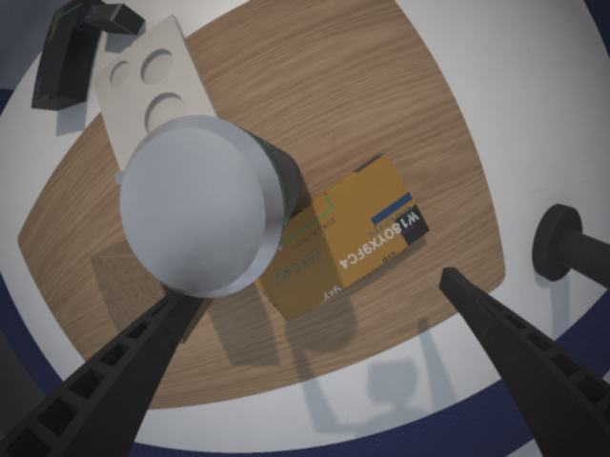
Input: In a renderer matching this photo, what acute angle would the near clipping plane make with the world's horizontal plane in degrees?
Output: 14 deg
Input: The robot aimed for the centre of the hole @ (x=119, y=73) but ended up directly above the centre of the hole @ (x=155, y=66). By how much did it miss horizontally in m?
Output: 0.045 m
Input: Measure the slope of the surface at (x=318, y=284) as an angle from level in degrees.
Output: 0 deg
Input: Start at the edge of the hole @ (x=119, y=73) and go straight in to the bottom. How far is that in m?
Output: 0.003 m
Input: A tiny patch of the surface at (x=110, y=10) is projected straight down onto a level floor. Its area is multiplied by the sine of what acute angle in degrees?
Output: 90 deg
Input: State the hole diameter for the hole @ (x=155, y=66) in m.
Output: 0.035 m
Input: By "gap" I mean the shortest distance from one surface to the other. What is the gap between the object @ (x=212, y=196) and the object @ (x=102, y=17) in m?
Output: 0.183 m
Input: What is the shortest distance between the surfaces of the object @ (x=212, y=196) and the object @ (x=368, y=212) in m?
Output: 0.005 m
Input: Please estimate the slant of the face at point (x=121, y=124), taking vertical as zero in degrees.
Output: 90 deg
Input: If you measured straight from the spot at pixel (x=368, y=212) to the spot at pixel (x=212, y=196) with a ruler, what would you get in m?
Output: 0.133 m
